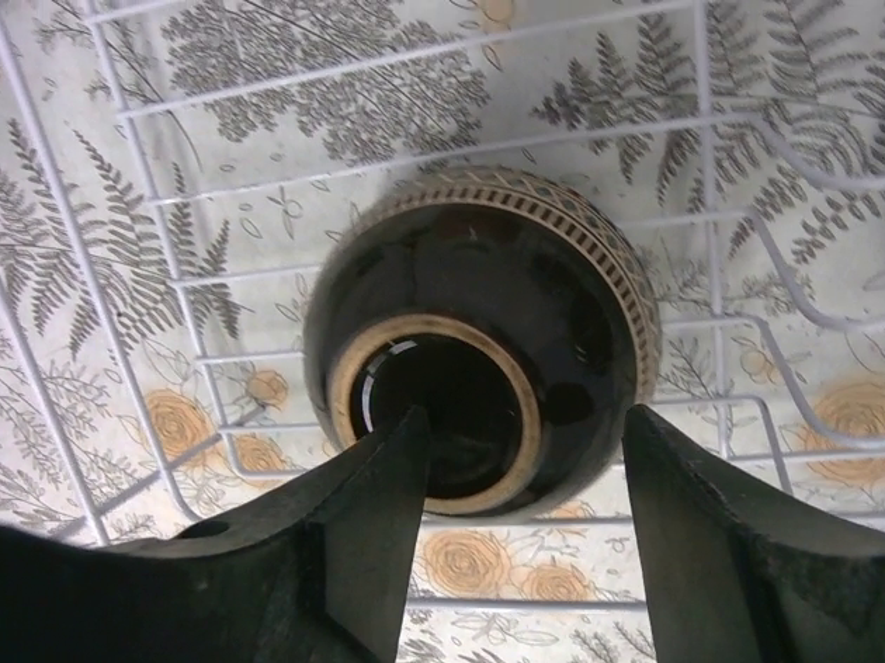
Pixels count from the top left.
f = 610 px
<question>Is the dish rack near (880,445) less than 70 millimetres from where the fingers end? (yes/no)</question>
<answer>No</answer>
